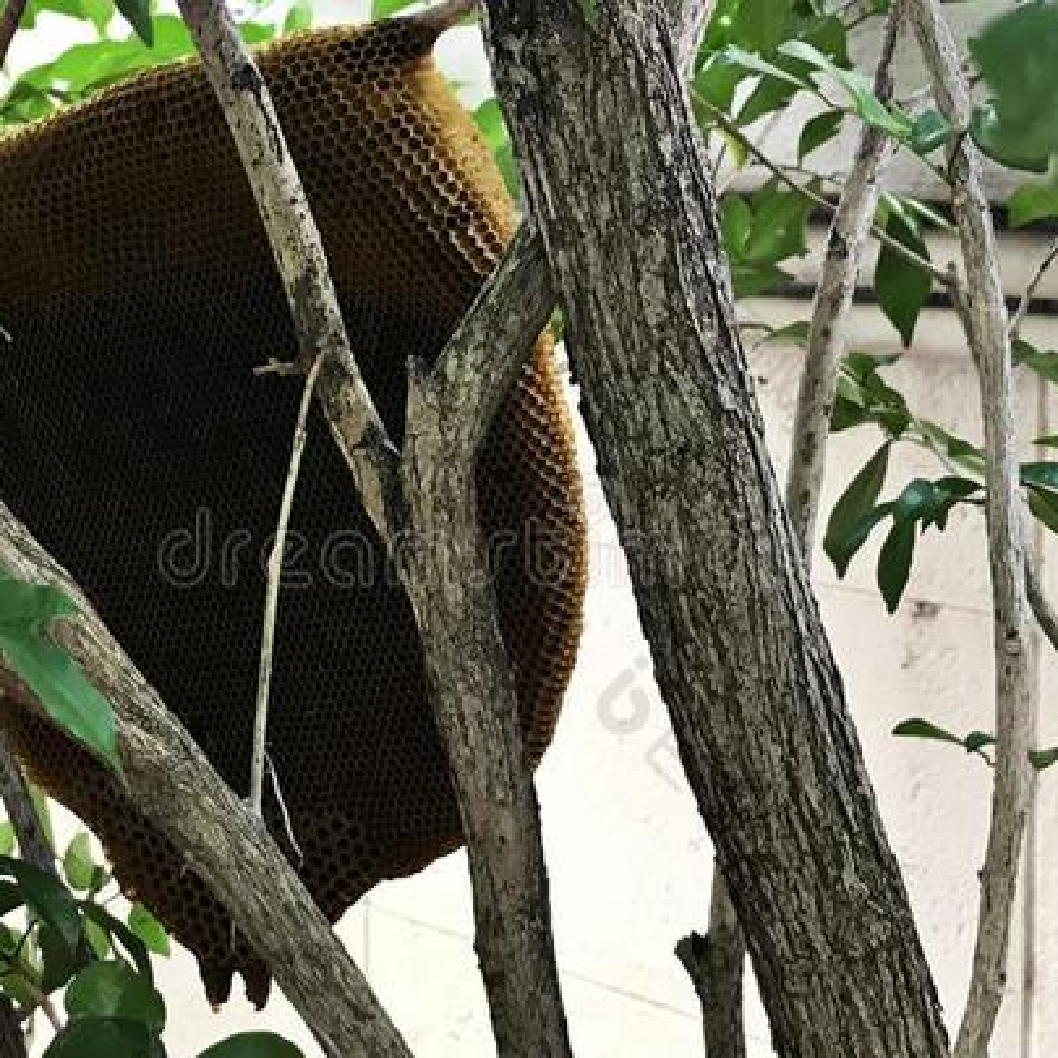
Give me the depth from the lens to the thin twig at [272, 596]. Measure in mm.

784 mm

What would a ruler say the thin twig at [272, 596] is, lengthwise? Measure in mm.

116 mm

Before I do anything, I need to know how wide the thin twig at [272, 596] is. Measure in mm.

3 mm

